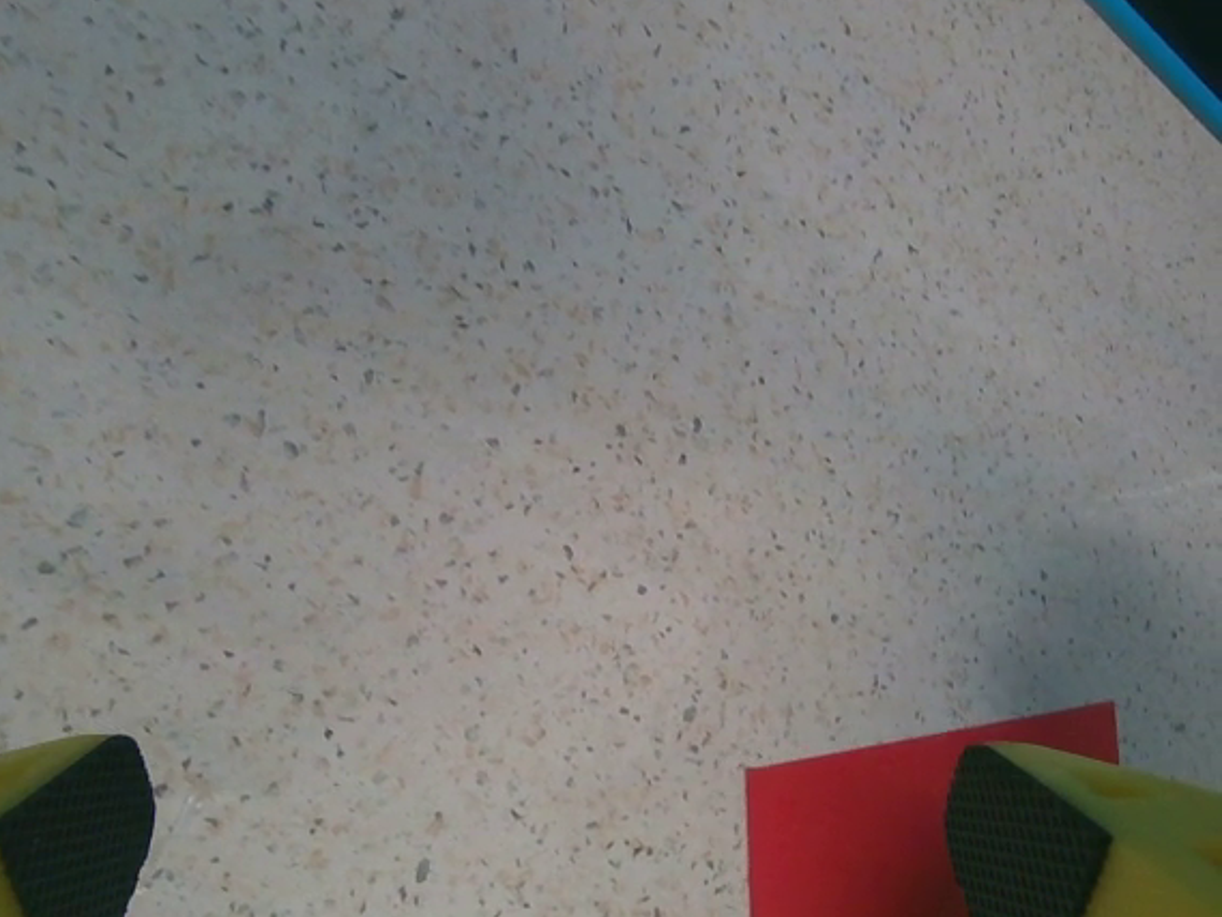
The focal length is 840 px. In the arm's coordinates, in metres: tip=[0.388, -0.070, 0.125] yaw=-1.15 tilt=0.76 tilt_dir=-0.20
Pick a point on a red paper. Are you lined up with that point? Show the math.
Red paper: at (857, 905)
Going straight down, the gripper lands at: (310, 673)
Offset right in the image: about 0.172 m
Offset up in the image: about -0.079 m
Image right, in the arm's axes = (cos(yaw), sin(yaw)) = (cos(-1.15), sin(-1.15)) = (0.408, -0.913)
Image up, in the arm's axes = (-sin(yaw), cos(yaw)) = (0.913, 0.408)
Move = offset right * image right + offset up * image up = 0.172 * (0.408, -0.913) + (-0.079) * (0.913, 0.408) = (-0.002, -0.189) m
New position = tip + move = (0.388, -0.070) + (-0.002, -0.189) = (0.386, -0.259) m
Distance to move = sqrt((-0.002)^2 + (-0.189)^2) = 0.189 m
Lined up (within 0.02 m)? 0.189 >= 0.02, so no
